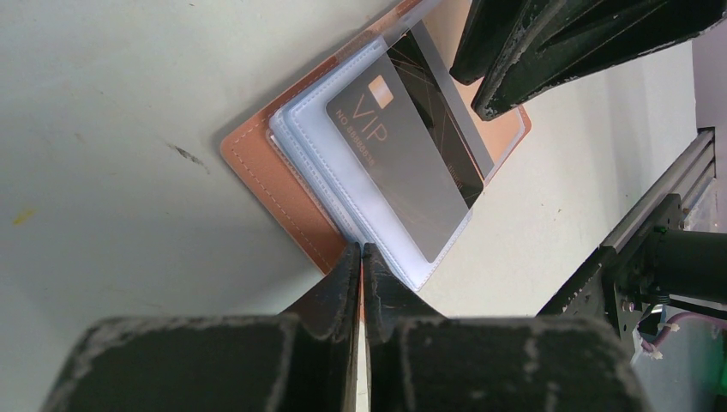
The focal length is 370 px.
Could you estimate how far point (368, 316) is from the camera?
7.8 centimetres

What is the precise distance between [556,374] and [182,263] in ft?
0.376

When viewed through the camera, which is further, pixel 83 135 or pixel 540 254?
pixel 540 254

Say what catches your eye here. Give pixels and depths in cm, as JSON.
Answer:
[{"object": "dark grey credit card", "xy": [403, 163], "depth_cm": 15.5}]

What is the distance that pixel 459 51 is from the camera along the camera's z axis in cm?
15.5

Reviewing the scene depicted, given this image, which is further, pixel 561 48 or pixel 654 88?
pixel 654 88

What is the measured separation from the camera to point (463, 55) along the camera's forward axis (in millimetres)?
156

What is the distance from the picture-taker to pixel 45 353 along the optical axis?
9.8 cm

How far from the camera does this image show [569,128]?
27.2 centimetres

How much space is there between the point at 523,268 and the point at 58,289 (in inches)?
9.19

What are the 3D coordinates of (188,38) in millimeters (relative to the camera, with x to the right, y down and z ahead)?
(-56, -54, 116)

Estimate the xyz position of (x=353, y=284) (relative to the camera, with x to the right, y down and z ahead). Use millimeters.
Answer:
(-3, 21, 102)

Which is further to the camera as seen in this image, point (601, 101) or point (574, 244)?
point (601, 101)

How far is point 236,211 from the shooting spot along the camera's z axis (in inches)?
5.00

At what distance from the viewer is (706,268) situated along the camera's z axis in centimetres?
31.2

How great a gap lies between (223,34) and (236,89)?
0.018 m

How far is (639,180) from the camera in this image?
0.366 m

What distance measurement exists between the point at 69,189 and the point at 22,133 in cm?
1.7
